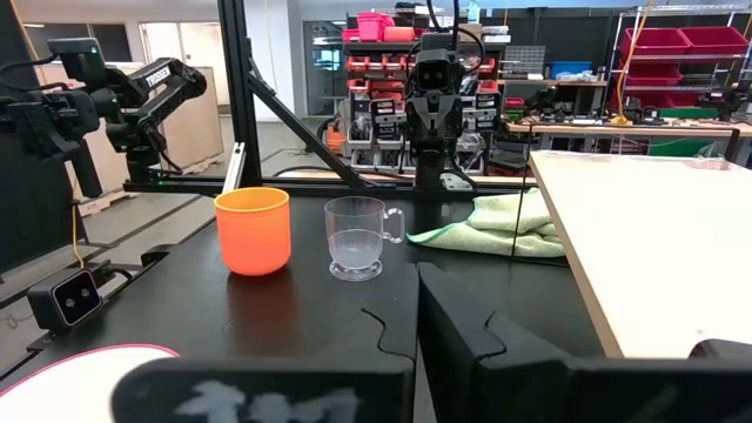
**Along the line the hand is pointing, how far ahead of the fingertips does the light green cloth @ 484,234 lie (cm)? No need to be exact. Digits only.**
39

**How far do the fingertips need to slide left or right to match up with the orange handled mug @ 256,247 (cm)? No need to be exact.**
15 to the left

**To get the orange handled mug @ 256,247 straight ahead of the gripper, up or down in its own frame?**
down

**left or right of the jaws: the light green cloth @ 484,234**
right

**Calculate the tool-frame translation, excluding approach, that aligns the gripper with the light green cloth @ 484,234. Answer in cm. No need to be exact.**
14 to the right, then 16 down

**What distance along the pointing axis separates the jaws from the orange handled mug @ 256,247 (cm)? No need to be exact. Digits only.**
30

